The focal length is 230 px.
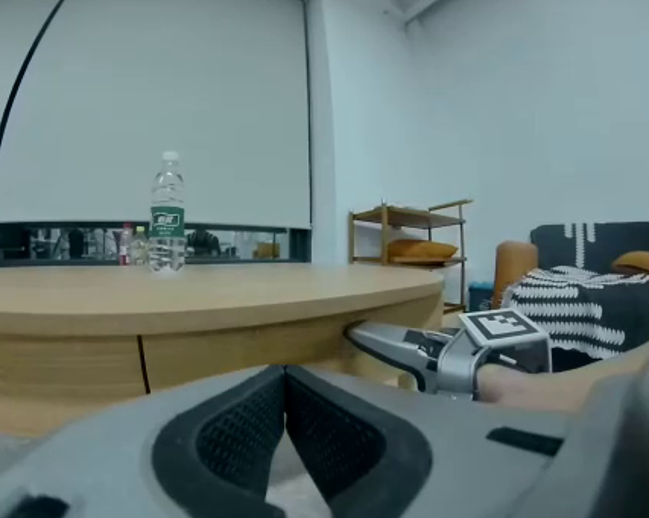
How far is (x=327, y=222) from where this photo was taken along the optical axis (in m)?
1.244

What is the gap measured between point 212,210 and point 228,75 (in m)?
0.823

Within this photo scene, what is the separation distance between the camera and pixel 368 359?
260 mm

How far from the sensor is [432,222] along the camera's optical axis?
4.280 feet

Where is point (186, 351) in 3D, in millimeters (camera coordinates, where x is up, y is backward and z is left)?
(-73, -149, 104)

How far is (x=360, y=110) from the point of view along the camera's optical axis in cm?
128.5

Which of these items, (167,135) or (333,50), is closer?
(167,135)

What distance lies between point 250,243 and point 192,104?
0.851 metres

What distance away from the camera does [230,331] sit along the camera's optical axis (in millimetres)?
167

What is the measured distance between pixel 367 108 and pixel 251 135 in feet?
2.466

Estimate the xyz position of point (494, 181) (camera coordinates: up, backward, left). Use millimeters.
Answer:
(534, -1446, -1223)

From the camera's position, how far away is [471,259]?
1.601m

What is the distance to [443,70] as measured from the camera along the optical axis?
1584 mm

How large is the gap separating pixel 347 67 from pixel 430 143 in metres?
0.887

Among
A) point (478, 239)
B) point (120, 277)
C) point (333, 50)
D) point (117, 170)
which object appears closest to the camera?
point (120, 277)

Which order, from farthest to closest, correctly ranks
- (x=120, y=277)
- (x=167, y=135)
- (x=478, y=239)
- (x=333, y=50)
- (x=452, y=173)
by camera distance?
(x=452, y=173) → (x=478, y=239) → (x=333, y=50) → (x=167, y=135) → (x=120, y=277)

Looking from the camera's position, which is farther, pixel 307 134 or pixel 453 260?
pixel 307 134

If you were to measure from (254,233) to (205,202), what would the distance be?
14.20 inches

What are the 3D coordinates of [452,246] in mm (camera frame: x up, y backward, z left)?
(63, -1201, -694)

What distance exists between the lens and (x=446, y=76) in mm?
1578

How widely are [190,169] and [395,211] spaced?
100.1 centimetres

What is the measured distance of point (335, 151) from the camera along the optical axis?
1173 millimetres

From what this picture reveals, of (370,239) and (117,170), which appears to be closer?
(117,170)
